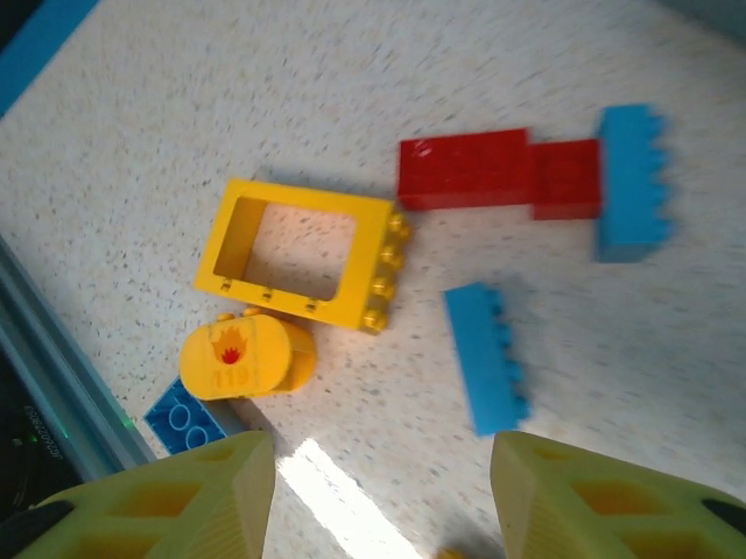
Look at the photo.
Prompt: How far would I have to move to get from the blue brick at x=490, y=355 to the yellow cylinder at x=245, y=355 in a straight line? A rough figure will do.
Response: 5 in

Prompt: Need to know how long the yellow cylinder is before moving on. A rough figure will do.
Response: 3 in

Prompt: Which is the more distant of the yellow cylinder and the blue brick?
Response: the yellow cylinder

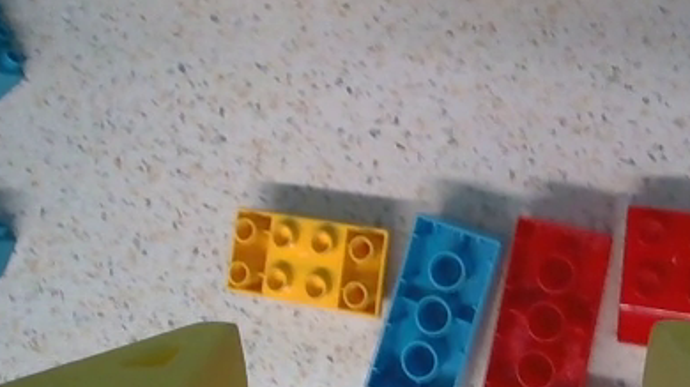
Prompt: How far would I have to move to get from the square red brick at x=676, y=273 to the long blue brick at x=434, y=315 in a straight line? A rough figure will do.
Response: 3 in

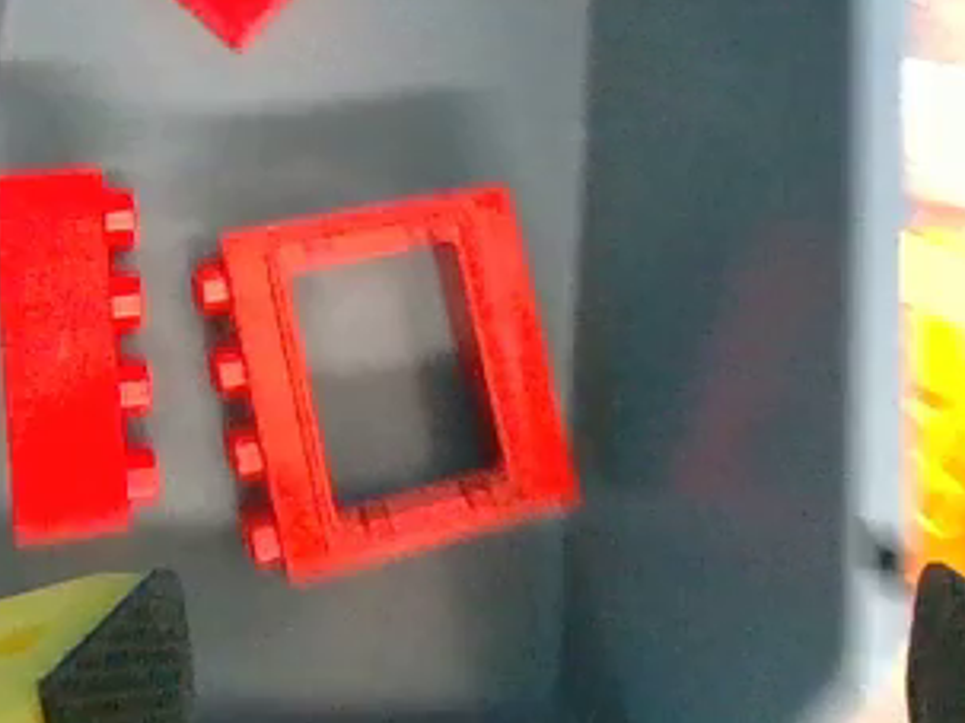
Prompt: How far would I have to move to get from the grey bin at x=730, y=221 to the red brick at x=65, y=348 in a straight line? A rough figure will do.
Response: 5 in

